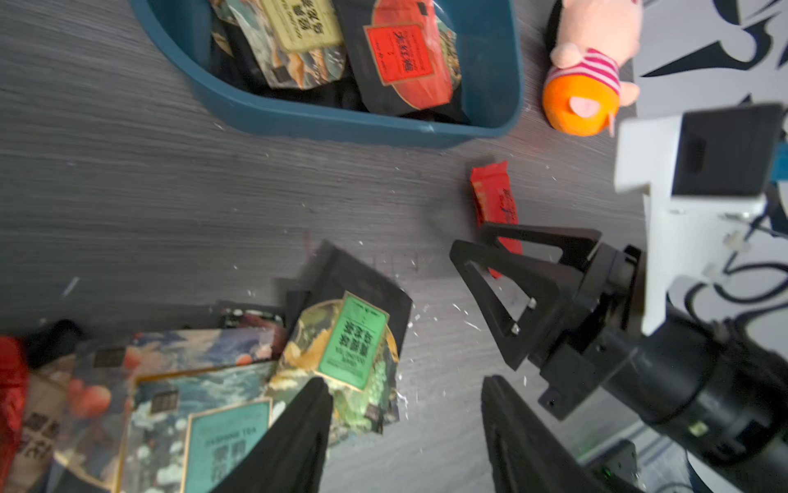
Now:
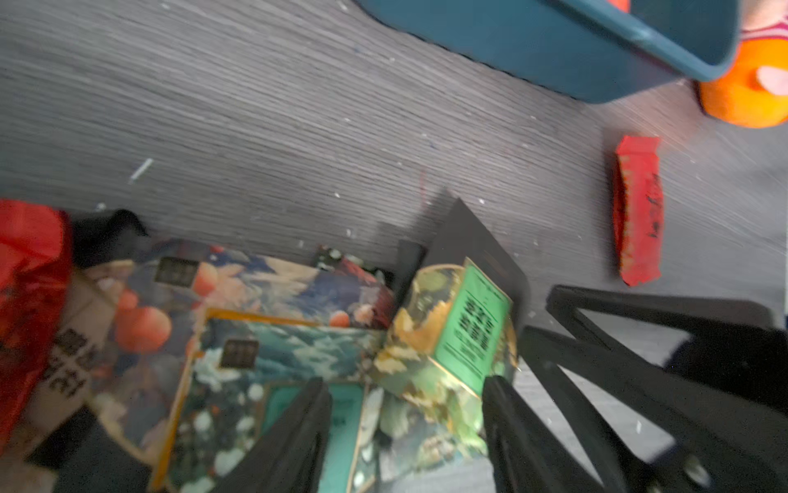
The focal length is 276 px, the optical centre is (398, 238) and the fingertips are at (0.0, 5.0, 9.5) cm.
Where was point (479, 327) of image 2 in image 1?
[358, 341]
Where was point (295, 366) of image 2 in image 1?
[209, 400]
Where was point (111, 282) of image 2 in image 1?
[59, 374]
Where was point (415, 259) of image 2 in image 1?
[301, 303]
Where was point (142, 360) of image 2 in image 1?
[92, 422]
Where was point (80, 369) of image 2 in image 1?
[46, 438]
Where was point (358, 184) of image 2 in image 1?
[252, 255]
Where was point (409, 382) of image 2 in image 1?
[300, 392]
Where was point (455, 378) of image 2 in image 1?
[340, 381]
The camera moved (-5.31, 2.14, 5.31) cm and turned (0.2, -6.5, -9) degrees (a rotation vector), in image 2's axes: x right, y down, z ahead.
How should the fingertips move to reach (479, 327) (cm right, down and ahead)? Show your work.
In image 1: (358, 341)
Lens distortion: small
Without the rotation = (358, 341) rotated by (-0.2, 6.5, 9) degrees = (374, 336)
Parallax in x = 374 - 479 = -105 px
Pixels from centre = 374 - 398 = -24 px
Depth = (focal length * move right - pixels from centre * move ahead) / parallax = (276 * (-5.31) - (-24) * 5.31) / (-105) = (-1465.56 - (-127.44)) / (-105) = -1338.12 / (-105) = 12.7 cm
Right of the camera: about 3.7 cm
Down from the camera: about 3.8 cm
From the fingertips = (right, down, depth) - fingertips = (3.7, 3.8, 12.7) - (0.0, 5.0, 9.5) = (3.7, -1.2, 3.2) cm
Between the fingers? no
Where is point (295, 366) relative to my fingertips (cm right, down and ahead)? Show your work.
In image 1: (209, 400)
Lens distortion: small
Without the rotation = (209, 400) rotated by (-0.2, 6.5, 9) degrees = (231, 363)
Parallax in x = 231 - 295 = -64 px
Pixels from centre = 231 - 398 = -167 px
Depth = (focal length * move right - pixels from centre * move ahead) / parallax = (276 * (-5.31) - (-167) * 5.31) / (-64) = (-1465.56 - (-886.77)) / (-64) = -578.79 / (-64) = 9.0 cm
Right of the camera: about -3.4 cm
Down from the camera: about 3.9 cm
From the fingertips = (right, down, depth) - fingertips = (-3.4, 3.9, 9.0) - (0.0, 5.0, 9.5) = (-3.4, -1.1, -0.5) cm
Between the fingers? maybe
